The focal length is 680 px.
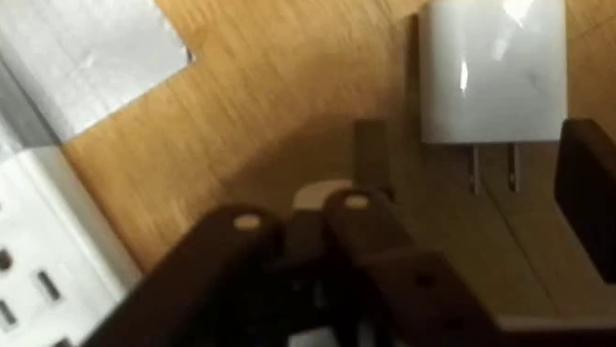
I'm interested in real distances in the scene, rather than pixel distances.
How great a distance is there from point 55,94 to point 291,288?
127 mm

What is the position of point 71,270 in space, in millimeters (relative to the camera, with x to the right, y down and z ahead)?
(-63, 26, 191)

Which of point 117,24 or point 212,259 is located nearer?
point 212,259

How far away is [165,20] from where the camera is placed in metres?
0.212

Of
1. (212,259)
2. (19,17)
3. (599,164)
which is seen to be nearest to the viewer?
(212,259)

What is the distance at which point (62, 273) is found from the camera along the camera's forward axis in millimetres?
191

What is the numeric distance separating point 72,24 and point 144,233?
0.221 feet

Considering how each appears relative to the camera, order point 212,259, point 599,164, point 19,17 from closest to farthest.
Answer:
point 212,259 → point 599,164 → point 19,17

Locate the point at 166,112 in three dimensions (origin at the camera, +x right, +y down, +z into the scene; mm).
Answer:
(-43, -19, 215)

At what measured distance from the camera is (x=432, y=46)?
0.647 ft

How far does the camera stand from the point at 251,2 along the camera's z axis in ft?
0.700

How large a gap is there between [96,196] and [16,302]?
40mm

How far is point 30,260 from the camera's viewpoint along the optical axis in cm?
19.0

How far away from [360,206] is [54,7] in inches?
5.28

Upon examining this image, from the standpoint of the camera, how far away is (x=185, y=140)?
216 mm

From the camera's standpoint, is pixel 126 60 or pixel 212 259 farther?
pixel 126 60

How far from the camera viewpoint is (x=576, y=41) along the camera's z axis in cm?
21.8

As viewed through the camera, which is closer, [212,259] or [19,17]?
[212,259]

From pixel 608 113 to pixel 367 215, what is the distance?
0.138 meters

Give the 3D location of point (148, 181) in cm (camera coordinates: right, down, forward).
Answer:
(-4.9, 0.2, 21.7)

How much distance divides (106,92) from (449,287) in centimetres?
15.1

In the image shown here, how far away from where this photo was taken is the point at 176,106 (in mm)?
215

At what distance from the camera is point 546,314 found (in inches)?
8.85
